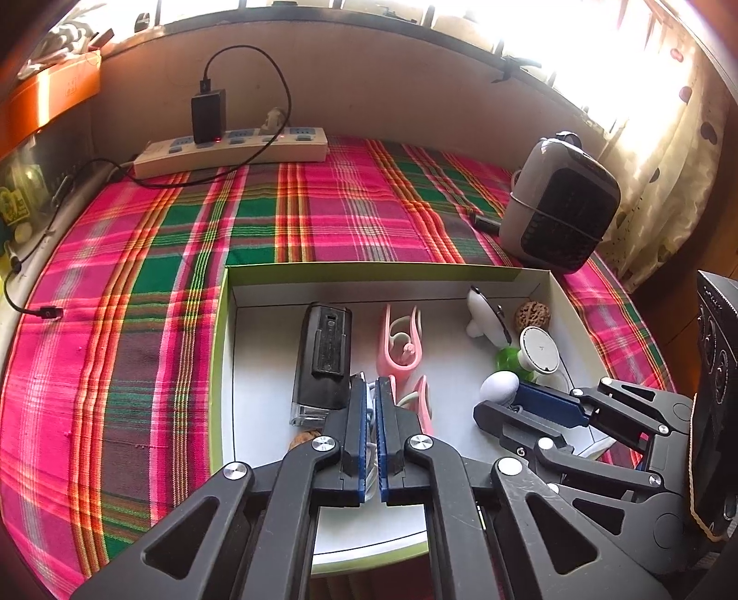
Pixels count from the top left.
Estimate depth: the pink clips located at (404, 342). (Unit: centimeters)
Answer: 15.9 centimeters.
Estimate the distance between the camera and the white tray located at (454, 354). (Unit: centimeters)
Answer: Looks like 17.7 centimeters.
Let me know the depth of the surface at (482, 338). (Unit: centimeters)
Answer: The camera is 18.9 centimeters from the surface at (482, 338).
